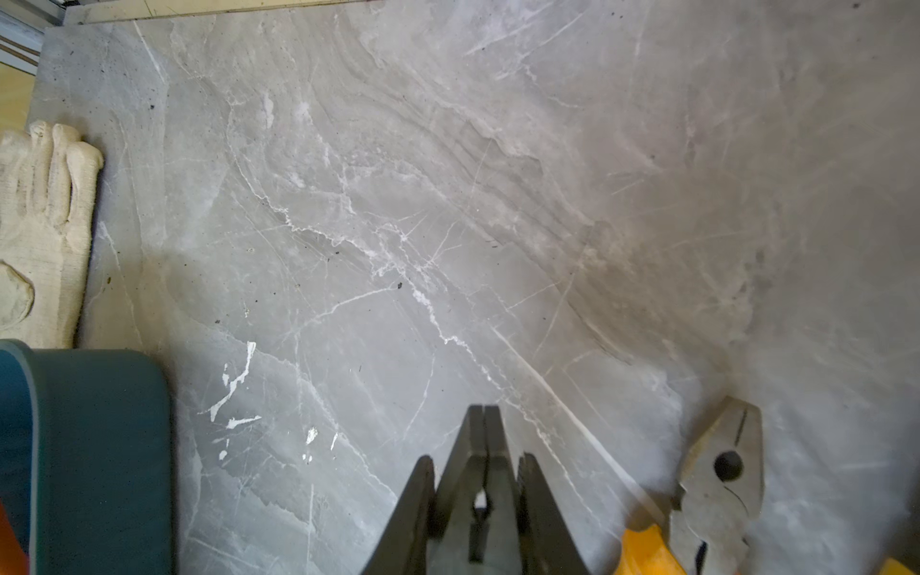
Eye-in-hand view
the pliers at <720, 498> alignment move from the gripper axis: 8.9 cm right and 2.6 cm down
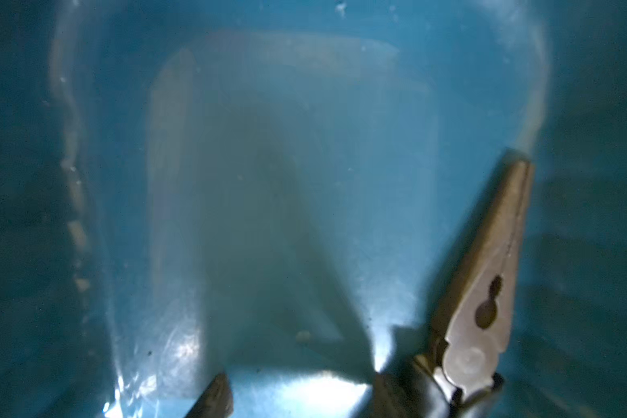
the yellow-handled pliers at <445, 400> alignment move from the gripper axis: 5.5 cm right and 1.0 cm down
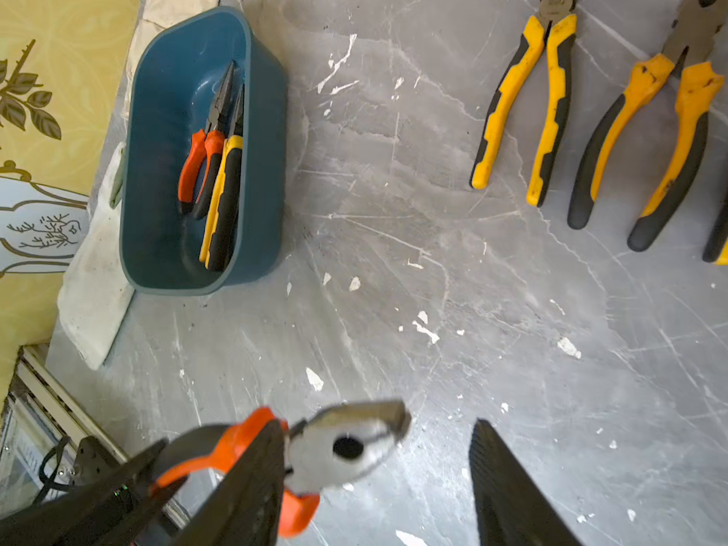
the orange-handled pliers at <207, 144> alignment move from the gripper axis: 17.1 cm left and 0.6 cm up
